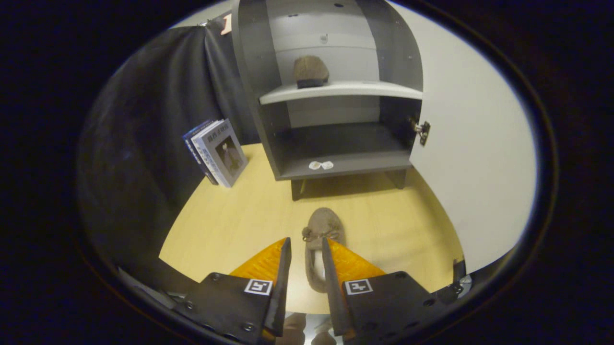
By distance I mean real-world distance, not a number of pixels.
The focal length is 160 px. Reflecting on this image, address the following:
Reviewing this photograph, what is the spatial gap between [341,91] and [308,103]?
1.079 feet

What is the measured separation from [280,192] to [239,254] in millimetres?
258

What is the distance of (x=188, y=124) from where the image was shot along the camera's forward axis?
0.577 metres

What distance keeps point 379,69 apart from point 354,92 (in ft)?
1.110

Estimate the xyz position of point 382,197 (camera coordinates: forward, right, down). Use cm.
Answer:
(42.9, 21.3, 6.3)

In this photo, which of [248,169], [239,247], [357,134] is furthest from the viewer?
[248,169]

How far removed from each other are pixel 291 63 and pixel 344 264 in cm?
59.0

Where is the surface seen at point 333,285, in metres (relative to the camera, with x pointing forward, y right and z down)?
(0.069, 0.013, 0.070)

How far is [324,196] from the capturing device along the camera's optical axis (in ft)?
1.528

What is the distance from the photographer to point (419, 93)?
0.732ft

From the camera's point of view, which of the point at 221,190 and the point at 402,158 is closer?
the point at 402,158

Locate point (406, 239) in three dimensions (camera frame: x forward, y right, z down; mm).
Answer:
(307, 234, 173)

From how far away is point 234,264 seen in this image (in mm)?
301

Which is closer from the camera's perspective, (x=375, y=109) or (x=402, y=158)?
(x=402, y=158)

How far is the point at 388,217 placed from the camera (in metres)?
0.371

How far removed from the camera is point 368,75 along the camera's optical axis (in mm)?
404

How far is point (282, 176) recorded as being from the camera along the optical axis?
36.9cm

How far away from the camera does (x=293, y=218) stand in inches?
16.22

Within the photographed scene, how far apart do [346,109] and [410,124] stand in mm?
277

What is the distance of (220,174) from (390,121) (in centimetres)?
63.0

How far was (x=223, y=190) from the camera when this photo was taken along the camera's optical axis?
529 millimetres

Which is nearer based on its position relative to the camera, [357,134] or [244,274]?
[244,274]

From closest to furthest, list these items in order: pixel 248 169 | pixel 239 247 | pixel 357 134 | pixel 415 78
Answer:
pixel 415 78 < pixel 239 247 < pixel 357 134 < pixel 248 169
